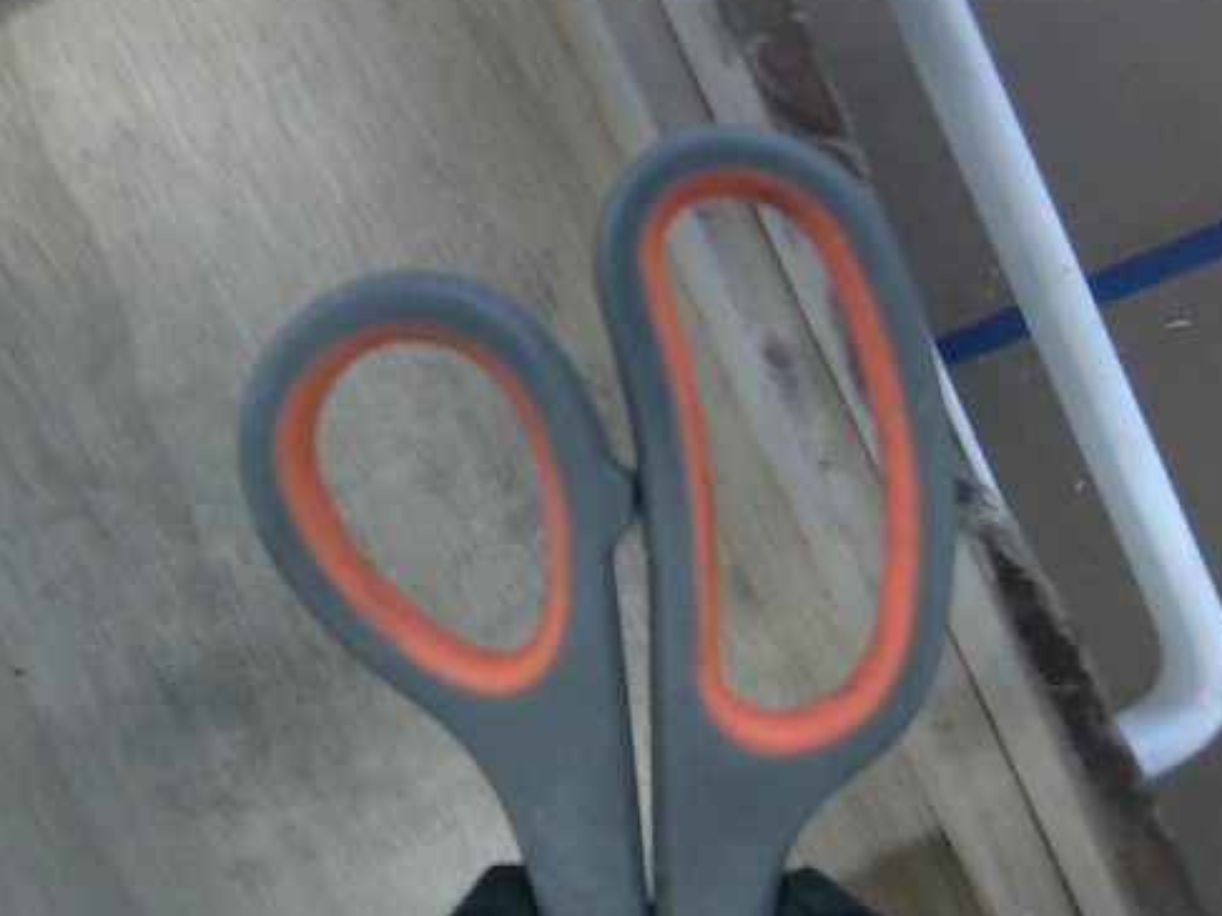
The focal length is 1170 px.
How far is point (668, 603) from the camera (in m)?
0.131
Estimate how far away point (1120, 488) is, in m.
0.208
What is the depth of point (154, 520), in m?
0.232
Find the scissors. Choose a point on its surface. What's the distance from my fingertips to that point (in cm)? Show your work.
Where the fingertips would meet: at (649, 908), depth ≈ 16.0 cm
Scissors: at (538, 711), depth ≈ 13.4 cm
Ahead = object depth - fingertip depth = 13.4 - 16.0 = -2.6 cm
Right of the fingertips ≈ -1.5 cm
Down from the fingertips ≈ -3.2 cm
Straight-line distance = √(ahead² + right² + down²) = √((-2.6)² + (-1.5)² + (-3.2)²) = 4.4 cm
